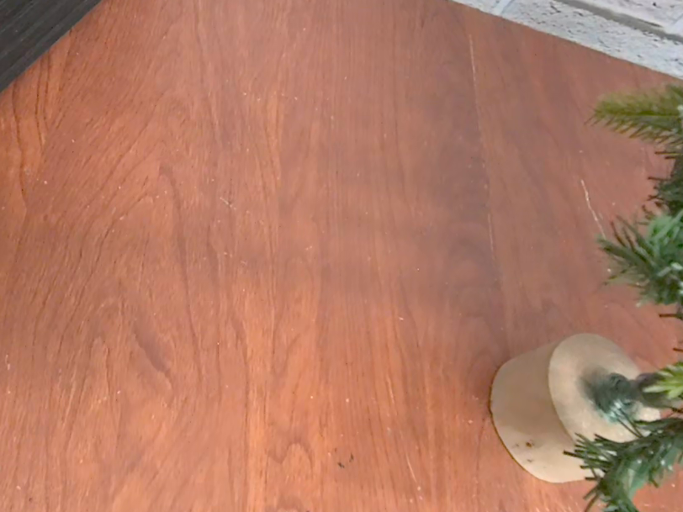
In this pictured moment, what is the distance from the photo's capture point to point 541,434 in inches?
14.21

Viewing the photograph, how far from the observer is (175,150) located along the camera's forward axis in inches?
13.98

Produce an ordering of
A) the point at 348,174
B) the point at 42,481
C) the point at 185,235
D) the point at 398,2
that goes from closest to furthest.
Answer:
the point at 42,481 < the point at 185,235 < the point at 348,174 < the point at 398,2

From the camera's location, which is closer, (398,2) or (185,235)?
(185,235)

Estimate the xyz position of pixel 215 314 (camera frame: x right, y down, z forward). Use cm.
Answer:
(-7.5, 3.3, 32.3)

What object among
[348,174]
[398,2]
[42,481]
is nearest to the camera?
[42,481]

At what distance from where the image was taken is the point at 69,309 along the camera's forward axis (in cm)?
28.4

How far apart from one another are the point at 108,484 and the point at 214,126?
0.734 ft

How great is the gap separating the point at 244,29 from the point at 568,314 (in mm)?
302

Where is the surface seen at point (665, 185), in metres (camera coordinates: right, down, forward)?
(0.114, -0.024, 0.246)

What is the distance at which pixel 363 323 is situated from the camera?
369 mm

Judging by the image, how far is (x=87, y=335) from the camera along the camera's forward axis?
283mm

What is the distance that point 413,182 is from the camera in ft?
1.436

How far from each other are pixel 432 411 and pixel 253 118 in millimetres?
214

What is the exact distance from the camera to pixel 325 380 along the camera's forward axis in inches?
13.41

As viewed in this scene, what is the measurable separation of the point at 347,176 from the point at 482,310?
0.124 meters

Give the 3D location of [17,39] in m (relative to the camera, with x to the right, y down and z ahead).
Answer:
(-0.178, -0.113, 0.281)

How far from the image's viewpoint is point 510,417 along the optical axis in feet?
1.231

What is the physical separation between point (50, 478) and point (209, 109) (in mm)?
242

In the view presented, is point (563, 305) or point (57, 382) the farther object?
point (563, 305)

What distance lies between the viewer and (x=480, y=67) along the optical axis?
52.5cm

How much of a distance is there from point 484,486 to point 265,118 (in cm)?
26.0

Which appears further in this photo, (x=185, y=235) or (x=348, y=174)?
(x=348, y=174)
